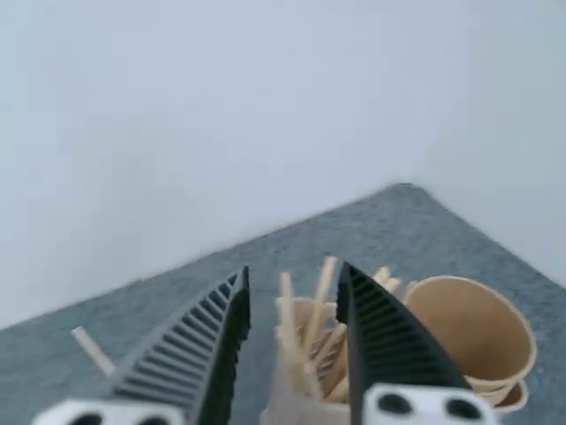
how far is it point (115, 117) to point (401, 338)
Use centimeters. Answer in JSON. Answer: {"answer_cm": 34.0}
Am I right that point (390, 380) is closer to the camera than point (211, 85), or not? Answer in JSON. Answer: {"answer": true}
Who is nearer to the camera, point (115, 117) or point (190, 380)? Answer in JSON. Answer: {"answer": "point (190, 380)"}
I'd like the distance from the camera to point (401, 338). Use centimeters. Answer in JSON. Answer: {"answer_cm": 9.3}
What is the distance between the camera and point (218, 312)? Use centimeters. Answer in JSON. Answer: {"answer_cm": 10.4}
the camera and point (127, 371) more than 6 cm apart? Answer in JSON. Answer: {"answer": true}
